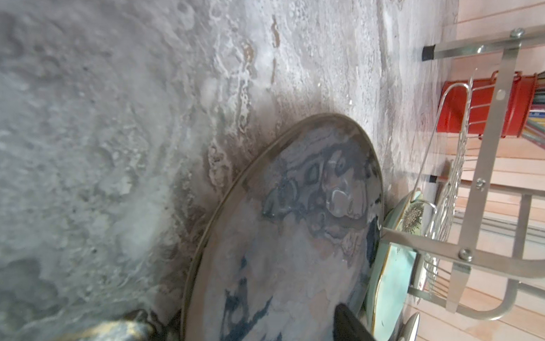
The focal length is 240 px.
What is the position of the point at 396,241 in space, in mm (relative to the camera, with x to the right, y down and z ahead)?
(109, 59, 209)

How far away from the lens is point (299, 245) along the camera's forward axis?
0.379ft

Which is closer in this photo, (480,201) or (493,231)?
(480,201)

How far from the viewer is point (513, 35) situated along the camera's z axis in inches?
10.02

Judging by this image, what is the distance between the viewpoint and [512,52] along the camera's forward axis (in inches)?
10.10

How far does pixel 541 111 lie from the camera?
1.270 ft

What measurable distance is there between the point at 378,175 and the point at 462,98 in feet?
1.274

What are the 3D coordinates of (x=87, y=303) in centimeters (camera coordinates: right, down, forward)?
(-5.5, 3.7, 6.5)

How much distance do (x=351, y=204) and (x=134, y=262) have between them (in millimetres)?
122

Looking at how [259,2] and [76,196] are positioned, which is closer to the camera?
[76,196]

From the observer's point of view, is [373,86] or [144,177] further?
[373,86]

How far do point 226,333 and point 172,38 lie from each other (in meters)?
0.097

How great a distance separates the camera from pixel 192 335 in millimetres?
73

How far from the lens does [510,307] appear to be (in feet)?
1.204

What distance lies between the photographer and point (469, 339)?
0.674 m

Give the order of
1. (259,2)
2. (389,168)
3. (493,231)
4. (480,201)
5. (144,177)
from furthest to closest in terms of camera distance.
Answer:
(493,231), (389,168), (480,201), (259,2), (144,177)

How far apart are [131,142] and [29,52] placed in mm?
27

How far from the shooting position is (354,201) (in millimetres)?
152

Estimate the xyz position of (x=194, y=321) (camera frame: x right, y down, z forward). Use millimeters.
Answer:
(-26, 46, 73)

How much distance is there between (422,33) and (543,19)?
0.320 metres

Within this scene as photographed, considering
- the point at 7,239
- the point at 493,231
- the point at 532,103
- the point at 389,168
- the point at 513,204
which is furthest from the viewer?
the point at 493,231

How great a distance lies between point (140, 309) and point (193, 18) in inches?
3.70

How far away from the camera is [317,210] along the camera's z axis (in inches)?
4.80
